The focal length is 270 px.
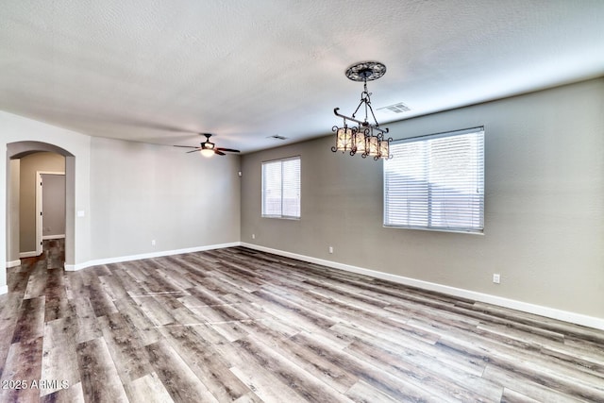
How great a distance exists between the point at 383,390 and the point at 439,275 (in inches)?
103

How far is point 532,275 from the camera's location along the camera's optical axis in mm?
3396

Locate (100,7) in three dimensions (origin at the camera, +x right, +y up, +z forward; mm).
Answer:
(-1397, 1348, 1842)

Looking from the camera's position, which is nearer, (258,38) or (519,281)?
(258,38)

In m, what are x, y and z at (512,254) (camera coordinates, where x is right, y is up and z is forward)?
(2.81, -0.70, 3.54)

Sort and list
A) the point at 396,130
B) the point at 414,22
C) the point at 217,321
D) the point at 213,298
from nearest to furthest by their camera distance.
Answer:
the point at 414,22 → the point at 217,321 → the point at 213,298 → the point at 396,130

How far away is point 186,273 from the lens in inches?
205

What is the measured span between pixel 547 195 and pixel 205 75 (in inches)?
170

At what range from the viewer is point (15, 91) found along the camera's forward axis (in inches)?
128

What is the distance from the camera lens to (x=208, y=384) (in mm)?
2109

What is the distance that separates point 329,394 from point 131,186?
6286 millimetres

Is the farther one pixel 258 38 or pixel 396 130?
pixel 396 130

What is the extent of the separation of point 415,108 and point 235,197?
5773 millimetres

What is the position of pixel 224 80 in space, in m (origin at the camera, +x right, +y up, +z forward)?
(-0.89, 1.38, 3.03)

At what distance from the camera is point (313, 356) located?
249 centimetres

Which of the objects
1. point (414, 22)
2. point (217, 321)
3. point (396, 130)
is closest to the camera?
point (414, 22)

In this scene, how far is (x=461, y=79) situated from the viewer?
302 centimetres

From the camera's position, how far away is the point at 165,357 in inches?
97.7

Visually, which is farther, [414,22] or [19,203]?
[19,203]

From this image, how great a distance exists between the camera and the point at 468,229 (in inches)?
154

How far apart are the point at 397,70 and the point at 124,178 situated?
622 cm

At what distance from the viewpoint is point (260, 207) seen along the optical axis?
24.8 ft

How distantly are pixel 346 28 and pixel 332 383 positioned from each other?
2.82m
